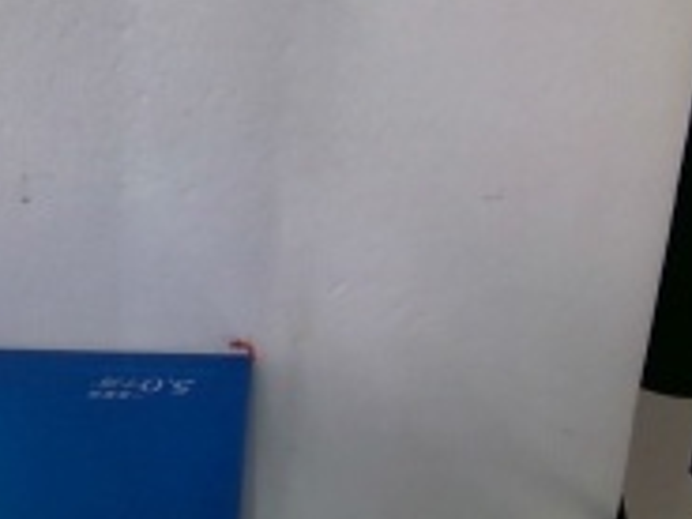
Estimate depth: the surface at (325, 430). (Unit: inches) The depth is 12 inches.
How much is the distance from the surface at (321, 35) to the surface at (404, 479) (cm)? roughly 16 centimetres
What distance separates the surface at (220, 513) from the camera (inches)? Approximately 8 inches.
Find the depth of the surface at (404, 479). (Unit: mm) It's roughly 312 millimetres from the lens.
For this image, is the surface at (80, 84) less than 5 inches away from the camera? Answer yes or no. No
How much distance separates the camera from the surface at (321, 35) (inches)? Around 10 inches.
